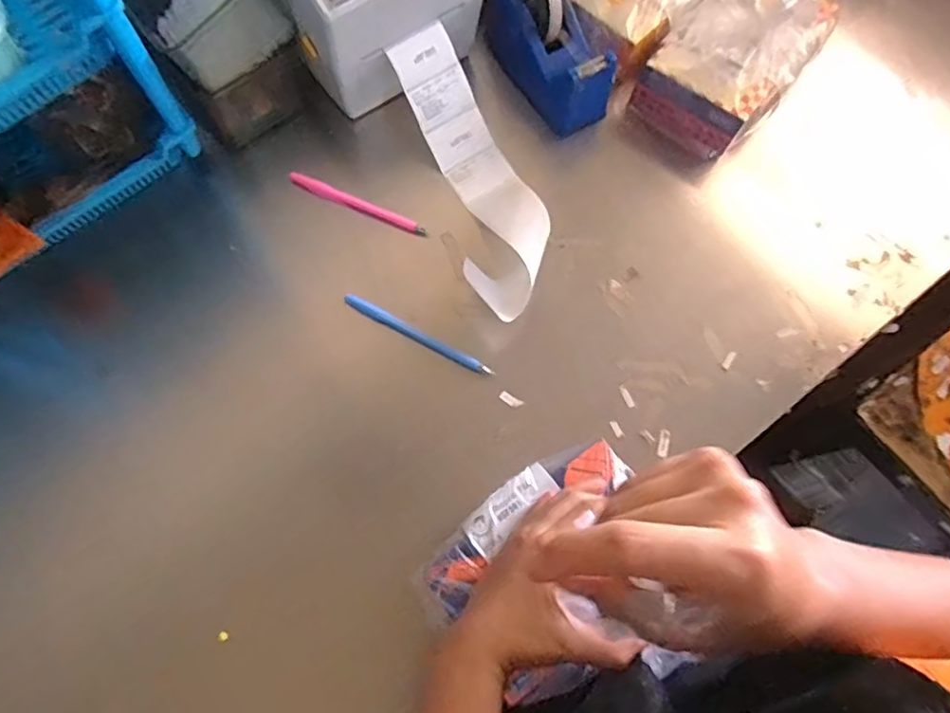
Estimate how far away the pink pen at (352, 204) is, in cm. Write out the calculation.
Edge pixels: (289, 175), (428, 235)
True size across the line of sight ≈ 15.5 cm
Size in pixels = √((428 − 289)² + (235 − 175)²) = 151 px
Focal length ≈ 610 px
Distance from the camera = focal length × true size / size in pixels = 610 × 15.5 / 151 = 62.6 cm
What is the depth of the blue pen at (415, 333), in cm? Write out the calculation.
Edge pixels: (344, 297), (492, 375)
True size across the line of sight ≈ 15.5 cm
Size in pixels = √((492 − 344)² + (375 − 297)²) = 167 px
Distance from the camera = focal length × true size / size in pixels = 610 × 15.5 / 167 = 56.6 cm
